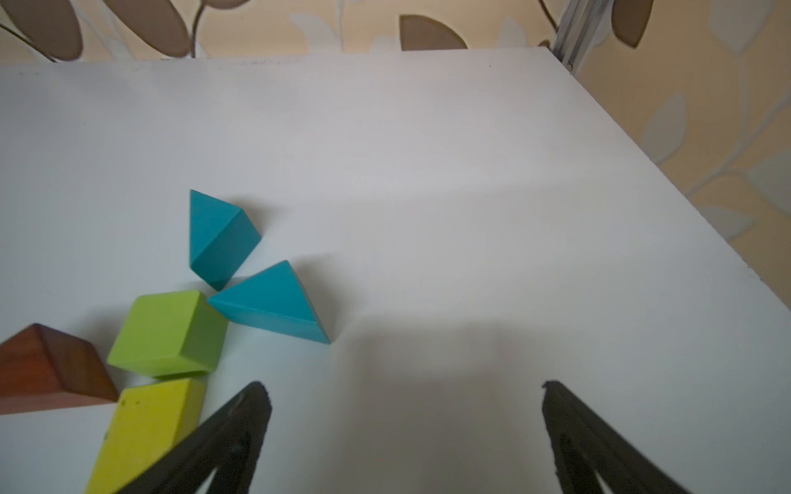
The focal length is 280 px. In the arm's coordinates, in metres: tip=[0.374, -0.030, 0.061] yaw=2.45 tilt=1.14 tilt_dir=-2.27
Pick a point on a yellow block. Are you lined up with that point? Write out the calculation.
Yellow block: at (157, 410)
Spot straight below the gripper: (400, 423)
Error right in the image ≈ -0.113 m
Error up in the image ≈ 0.003 m
Image right, in the arm's axes = (cos(yaw), sin(yaw)) = (cos(2.45), sin(2.45)) = (-0.770, 0.638)
Image up, in the arm's axes = (-sin(yaw), cos(yaw)) = (-0.638, -0.770)
Move = error right * image right + error up * image up = -0.113 * (-0.770, 0.638) + 0.003 * (-0.638, -0.770) = (0.085, -0.074) m
Target = tip + move = (0.374, -0.030) + (0.085, -0.074) = (0.459, -0.104) m
Distance to move = sqrt(0.085^2 + (-0.074)^2) = 0.113 m
Lined up (within 0.02 m)? 0.113 >= 0.02, so no
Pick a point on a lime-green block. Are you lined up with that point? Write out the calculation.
Lime-green block: at (171, 336)
Spot straight below the gripper: (400, 423)
Error right in the image ≈ -0.109 m
Error up in the image ≈ 0.028 m
Image right, in the arm's axes = (cos(yaw), sin(yaw)) = (cos(2.45), sin(2.45)) = (-0.770, 0.638)
Image up, in the arm's axes = (-sin(yaw), cos(yaw)) = (-0.638, -0.770)
Move = error right * image right + error up * image up = -0.109 * (-0.770, 0.638) + 0.028 * (-0.638, -0.770) = (0.066, -0.091) m
Target = tip + move = (0.374, -0.030) + (0.066, -0.091) = (0.440, -0.121) m
Distance to move = sqrt(0.066^2 + (-0.091)^2) = 0.112 m
Lined up (within 0.02 m)? 0.112 >= 0.02, so no
